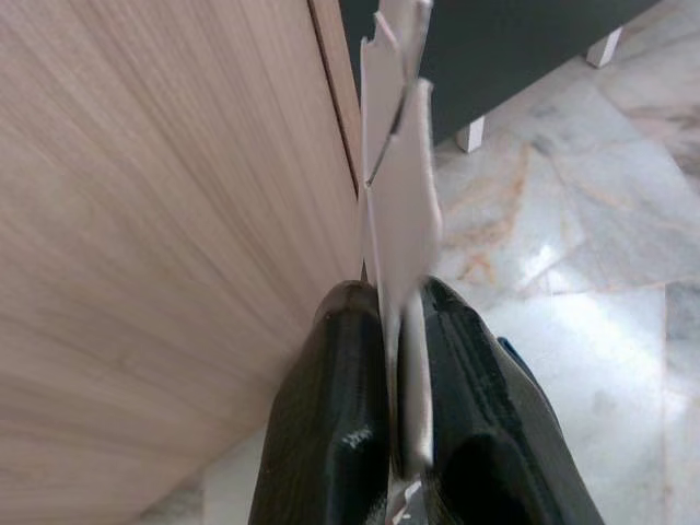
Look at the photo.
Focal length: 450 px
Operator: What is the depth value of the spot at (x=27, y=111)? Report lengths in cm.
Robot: 21.1 cm.
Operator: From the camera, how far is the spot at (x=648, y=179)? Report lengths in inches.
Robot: 34.0 in.
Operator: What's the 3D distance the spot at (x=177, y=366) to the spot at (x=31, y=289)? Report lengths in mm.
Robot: 183 mm.
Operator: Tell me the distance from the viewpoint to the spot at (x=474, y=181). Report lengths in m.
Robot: 0.928 m.
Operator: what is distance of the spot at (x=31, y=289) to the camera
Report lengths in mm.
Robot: 279 mm.
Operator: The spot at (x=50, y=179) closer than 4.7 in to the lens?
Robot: No.
